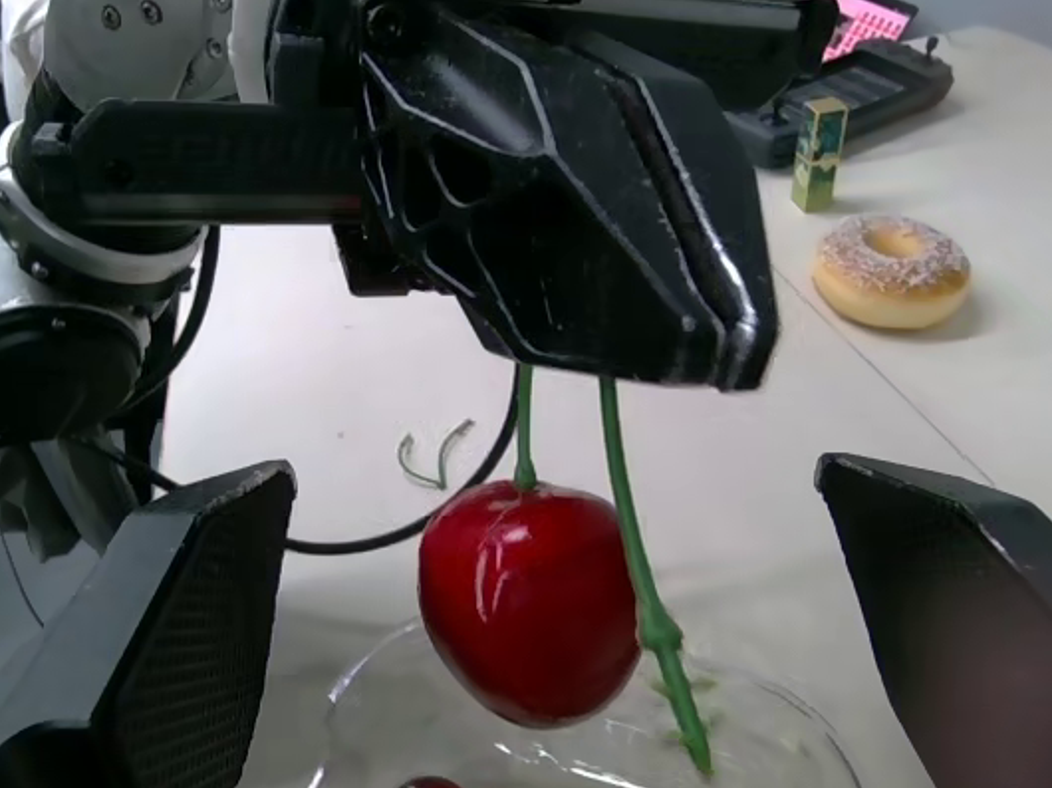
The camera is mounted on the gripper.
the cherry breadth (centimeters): 3
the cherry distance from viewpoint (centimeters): 9
